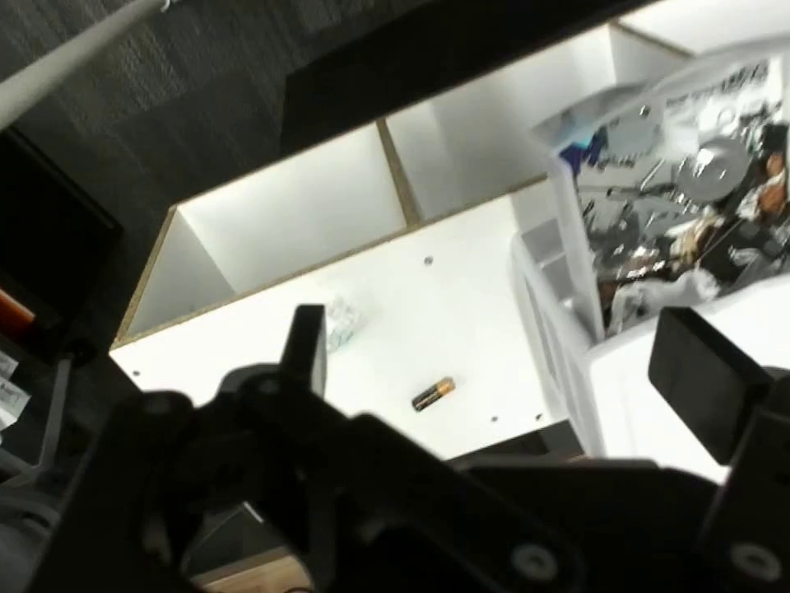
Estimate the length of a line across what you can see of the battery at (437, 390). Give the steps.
Actual size ≈ 4.8 cm
Endpoints: (413, 407), (453, 380)
Size in pixels = √((453 − 413)² + (407 − 380)²) = 48 px
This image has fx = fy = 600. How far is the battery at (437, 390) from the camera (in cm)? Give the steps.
Depth = focal length × actual size / size in pixels = 600 × 4.8 / 48 = 60.0 cm
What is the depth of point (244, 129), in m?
1.212
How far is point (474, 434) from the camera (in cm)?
63.1
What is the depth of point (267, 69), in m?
1.158
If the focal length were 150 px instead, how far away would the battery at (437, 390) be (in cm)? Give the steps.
Depth = focal length × actual size / size in pixels = 150 × 4.8 / 48 = 15.0 cm
